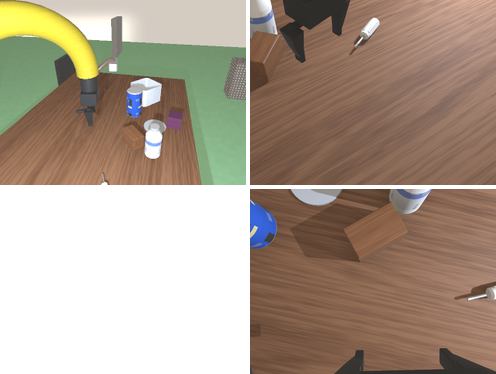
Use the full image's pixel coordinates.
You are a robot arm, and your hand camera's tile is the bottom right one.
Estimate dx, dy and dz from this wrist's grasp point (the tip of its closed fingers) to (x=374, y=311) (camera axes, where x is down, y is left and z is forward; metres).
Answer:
(-0.020, 0.024, 0.125)

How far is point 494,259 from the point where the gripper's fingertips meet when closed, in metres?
0.237

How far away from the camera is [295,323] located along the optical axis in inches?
11.35

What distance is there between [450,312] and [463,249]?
0.345ft

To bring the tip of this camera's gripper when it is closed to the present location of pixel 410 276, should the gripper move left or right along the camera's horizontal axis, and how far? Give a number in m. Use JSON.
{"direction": "right", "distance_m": 0.034}

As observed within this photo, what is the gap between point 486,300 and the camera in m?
0.290

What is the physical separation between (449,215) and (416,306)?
15.5 centimetres

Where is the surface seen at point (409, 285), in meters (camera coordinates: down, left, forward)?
(0.006, -0.058, 0.289)

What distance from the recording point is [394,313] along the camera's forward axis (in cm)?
28.9

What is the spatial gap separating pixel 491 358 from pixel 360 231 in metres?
0.292

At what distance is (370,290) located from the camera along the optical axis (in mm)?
288

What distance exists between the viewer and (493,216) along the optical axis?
0.287 metres

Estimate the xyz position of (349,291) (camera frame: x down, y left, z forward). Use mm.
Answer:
(16, 38, 288)

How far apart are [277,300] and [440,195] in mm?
314

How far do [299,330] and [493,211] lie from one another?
36.9 cm

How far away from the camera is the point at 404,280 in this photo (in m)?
0.288

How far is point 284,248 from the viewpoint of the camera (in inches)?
11.25

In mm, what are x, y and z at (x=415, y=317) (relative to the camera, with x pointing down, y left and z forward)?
(59, -69, 290)

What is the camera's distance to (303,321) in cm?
28.8

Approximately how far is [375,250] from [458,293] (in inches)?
6.16

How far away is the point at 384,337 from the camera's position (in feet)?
0.951
